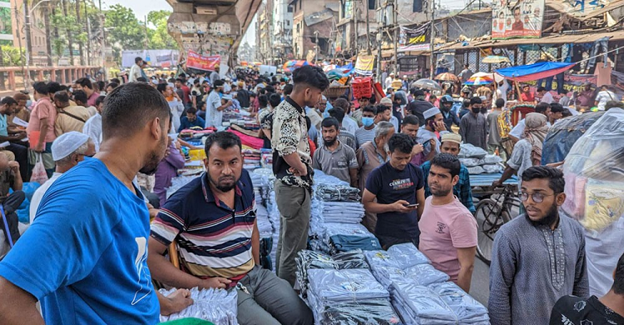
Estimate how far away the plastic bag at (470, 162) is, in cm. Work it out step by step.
Edges: (461, 163), (481, 162)
Real size ≈ 30.2 cm
Apparent size = √((481 − 461)² + (163 − 162)²) = 20 px
Focal length ≈ 450 px
Depth = focal length × real size ÷ apparent size = 450 × 30.2 ÷ 20 = 679.5 cm
